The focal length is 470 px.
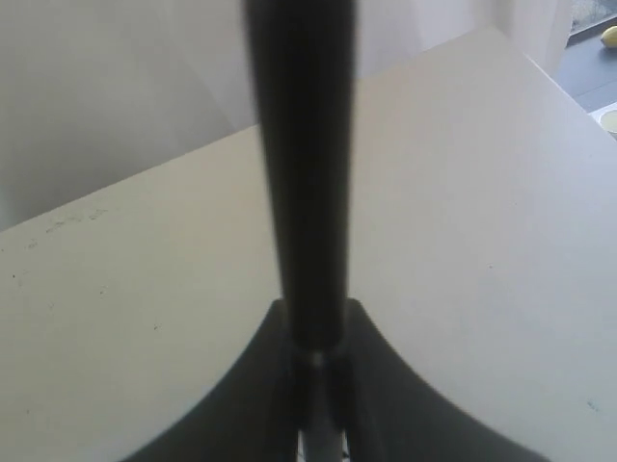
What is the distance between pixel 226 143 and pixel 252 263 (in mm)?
154

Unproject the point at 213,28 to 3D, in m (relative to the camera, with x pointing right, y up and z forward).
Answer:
(-0.098, 0.191, 0.500)

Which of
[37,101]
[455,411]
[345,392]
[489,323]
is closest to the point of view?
[455,411]

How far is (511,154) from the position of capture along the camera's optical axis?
0.375 metres

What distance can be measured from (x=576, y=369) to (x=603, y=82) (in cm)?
166.9

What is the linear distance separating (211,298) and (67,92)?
296mm

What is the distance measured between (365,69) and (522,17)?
0.185 m

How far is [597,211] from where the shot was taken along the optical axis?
1.073 ft

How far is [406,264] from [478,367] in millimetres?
85

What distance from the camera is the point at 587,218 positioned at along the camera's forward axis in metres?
0.326

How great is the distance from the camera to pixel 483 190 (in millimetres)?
363

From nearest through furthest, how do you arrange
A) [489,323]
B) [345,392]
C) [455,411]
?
[455,411], [345,392], [489,323]

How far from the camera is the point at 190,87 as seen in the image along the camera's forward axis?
21.47 inches

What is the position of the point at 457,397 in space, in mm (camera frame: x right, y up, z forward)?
(89, -112, 286)

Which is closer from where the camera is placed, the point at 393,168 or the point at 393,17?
the point at 393,168

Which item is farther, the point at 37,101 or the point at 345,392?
the point at 37,101

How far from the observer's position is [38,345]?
16.10 inches

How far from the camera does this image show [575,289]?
30.2 cm

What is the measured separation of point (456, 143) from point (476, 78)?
0.260 ft

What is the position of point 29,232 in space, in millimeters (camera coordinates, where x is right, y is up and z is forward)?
(-291, -23, 502)

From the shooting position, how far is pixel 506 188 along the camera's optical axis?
14.11 inches

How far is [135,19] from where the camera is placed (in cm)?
47.5

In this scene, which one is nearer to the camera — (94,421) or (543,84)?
(94,421)
